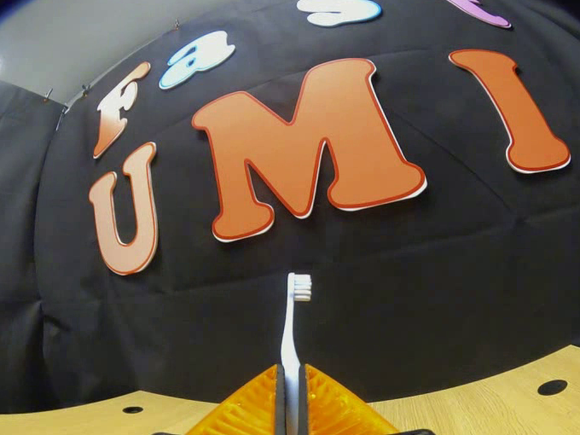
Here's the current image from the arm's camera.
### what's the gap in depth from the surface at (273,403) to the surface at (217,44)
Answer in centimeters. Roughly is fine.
approximately 52 cm

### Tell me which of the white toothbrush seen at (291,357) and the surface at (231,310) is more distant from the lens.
the surface at (231,310)

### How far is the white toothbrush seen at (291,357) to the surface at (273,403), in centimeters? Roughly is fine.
approximately 4 cm

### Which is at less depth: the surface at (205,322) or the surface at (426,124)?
the surface at (426,124)

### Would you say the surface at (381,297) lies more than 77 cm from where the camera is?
no

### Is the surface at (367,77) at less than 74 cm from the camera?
yes

